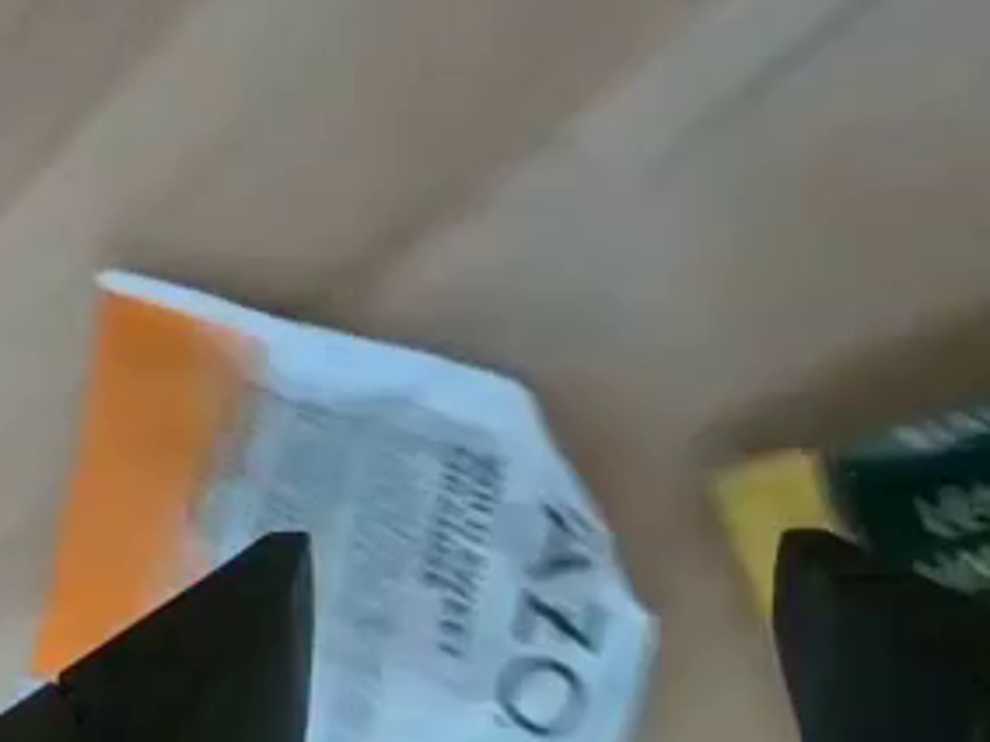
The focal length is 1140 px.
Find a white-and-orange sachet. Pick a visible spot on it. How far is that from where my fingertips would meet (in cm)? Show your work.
Where the fingertips would meet: at (567, 591), depth ≈ 10.9 cm
White-and-orange sachet: at (362, 607), depth ≈ 14.1 cm
Ahead = object depth - fingertip depth = 14.1 - 10.9 = 3.2 cm
Right of the fingertips ≈ -2.2 cm
Down from the fingertips ≈ 0.7 cm
Straight-line distance = sqrt(ahead^2 + right^2 + down^2) = sqrt(3.2^2 + (-2.2)^2 + 0.7^2) = 3.9 cm
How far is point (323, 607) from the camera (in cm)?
14.3
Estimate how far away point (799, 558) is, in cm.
10.2
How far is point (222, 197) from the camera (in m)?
0.146
